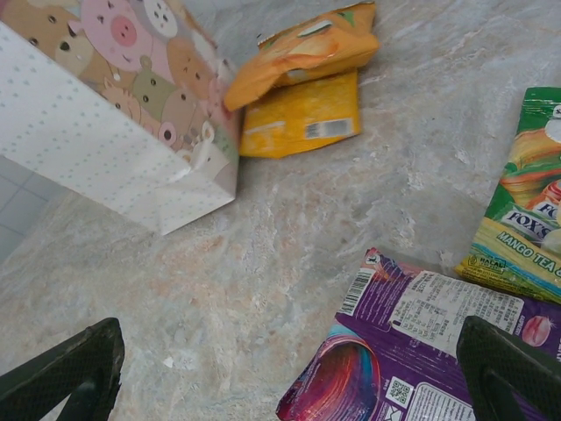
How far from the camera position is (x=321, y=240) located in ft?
0.969

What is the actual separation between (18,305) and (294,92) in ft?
1.505

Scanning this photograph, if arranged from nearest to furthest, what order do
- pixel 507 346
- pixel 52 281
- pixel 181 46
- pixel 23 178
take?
pixel 507 346 < pixel 181 46 < pixel 52 281 < pixel 23 178

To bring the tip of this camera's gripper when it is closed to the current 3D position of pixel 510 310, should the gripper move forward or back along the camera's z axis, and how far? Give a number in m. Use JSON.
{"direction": "forward", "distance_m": 0.091}

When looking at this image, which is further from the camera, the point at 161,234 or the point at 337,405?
the point at 161,234

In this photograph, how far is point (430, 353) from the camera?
185 mm

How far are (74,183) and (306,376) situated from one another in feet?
0.821

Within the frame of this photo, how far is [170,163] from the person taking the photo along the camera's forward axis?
29.8cm

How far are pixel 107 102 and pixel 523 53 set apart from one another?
0.344 meters

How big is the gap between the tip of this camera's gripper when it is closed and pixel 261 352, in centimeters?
19.1

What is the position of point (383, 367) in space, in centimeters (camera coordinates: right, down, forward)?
(5.6, 8.8, 19.2)

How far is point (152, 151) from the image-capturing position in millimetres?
284

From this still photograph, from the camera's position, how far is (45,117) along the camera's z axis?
0.238 m

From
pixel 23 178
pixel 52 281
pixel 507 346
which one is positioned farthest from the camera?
pixel 23 178

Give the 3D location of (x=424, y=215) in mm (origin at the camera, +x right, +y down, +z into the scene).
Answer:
(109, 3, 264)

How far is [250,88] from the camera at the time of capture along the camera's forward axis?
346 mm

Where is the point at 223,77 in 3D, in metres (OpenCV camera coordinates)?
(-0.068, -0.151, 0.387)

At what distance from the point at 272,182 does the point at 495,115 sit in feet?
0.682

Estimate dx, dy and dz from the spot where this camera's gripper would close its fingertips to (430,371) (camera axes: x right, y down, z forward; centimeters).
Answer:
(7.6, 5.0, 8.5)

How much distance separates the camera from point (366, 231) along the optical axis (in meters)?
0.280

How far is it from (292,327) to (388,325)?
88 millimetres

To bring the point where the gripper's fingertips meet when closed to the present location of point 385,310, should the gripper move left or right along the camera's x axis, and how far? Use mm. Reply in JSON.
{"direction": "right", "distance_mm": 60}

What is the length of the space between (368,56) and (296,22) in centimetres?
23.6

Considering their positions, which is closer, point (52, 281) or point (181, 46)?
point (181, 46)

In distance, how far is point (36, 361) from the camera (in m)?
0.069

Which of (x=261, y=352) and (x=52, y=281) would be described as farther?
(x=52, y=281)

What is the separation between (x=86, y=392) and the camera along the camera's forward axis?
0.082 metres
